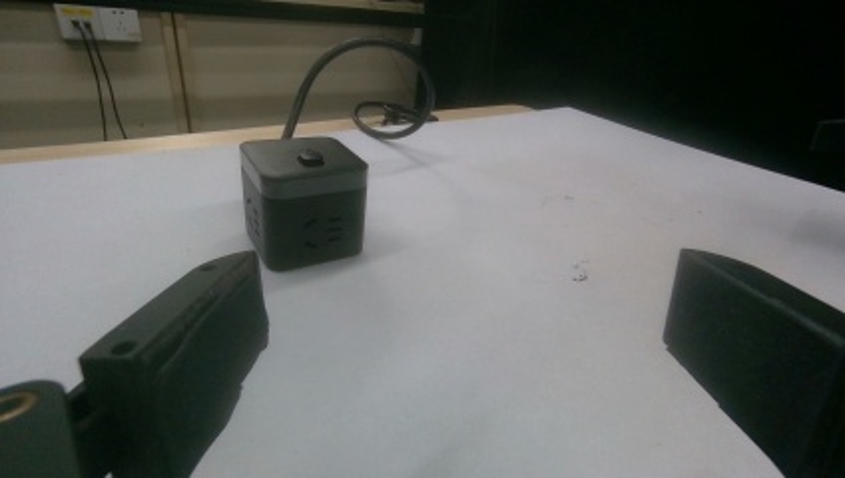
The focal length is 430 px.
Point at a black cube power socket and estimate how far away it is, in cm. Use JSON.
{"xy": [303, 174], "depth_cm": 22.2}
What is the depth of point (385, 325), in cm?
21.6
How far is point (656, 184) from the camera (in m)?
0.446
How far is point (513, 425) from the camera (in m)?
0.174
